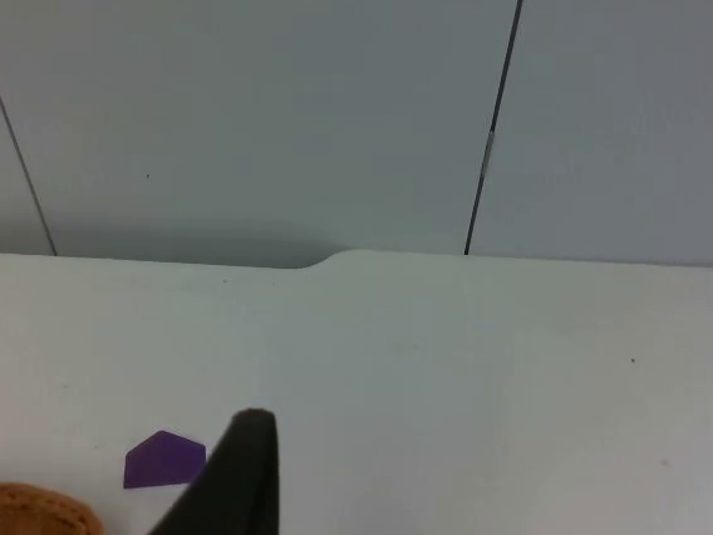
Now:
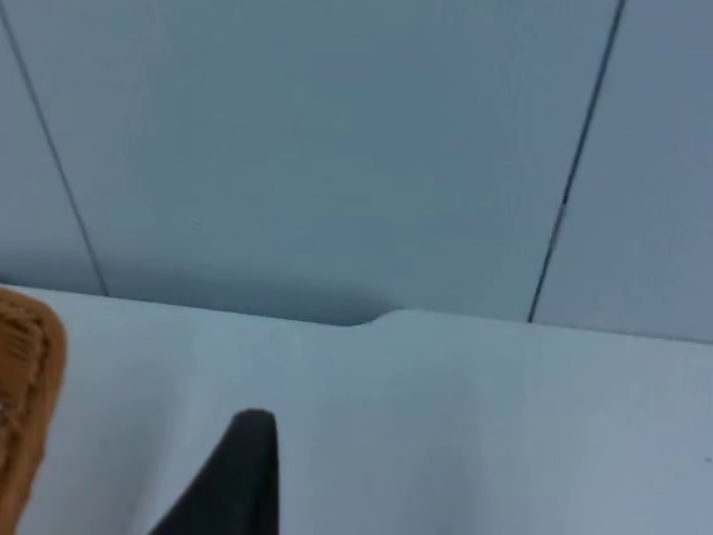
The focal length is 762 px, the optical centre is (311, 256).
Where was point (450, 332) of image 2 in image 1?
[393, 267]
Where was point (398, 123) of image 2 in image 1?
[337, 58]
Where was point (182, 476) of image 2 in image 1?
[147, 408]
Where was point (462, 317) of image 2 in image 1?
[404, 254]
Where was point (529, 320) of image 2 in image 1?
[465, 252]
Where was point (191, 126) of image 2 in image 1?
[139, 71]
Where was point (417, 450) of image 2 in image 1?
[369, 370]
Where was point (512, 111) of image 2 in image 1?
[441, 40]
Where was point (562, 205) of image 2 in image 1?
[490, 132]
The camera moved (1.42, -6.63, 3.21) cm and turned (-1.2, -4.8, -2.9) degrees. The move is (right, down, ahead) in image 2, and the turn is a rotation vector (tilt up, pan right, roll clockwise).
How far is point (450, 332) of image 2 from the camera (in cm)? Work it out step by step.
Same point in image 1: (393, 267)
Lens distortion: small
Corrected for the turn = (393, 267) rotated by (1.2, 4.8, 2.9) degrees = (458, 257)
Shift in y = 257 - 332 = -75 px
Pixels from centre = 257 - 256 = 1 px
Depth = (focal length * move down - pixels from centre * move ahead) / shift = (762 * (-6.63) - 1 * 3.21) / (-75) = (-5052.06 - 3.21) / (-75) = -5055.27 / (-75) = 67.4 cm
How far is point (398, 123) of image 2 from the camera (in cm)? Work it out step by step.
Same point in image 1: (337, 58)
Lens distortion: small
Corrected for the turn = (337, 58) rotated by (1.2, 4.8, 2.9) degrees = (412, 43)
Shift in y = 43 - 123 = -80 px
Pixels from centre = 43 - 256 = -213 px
Depth = (focal length * move down - pixels from centre * move ahead) / shift = (762 * (-6.63) - (-213) * 3.21) / (-80) = (-5052.06 - (-683.73)) / (-80) = -4368.33 / (-80) = 54.6 cm
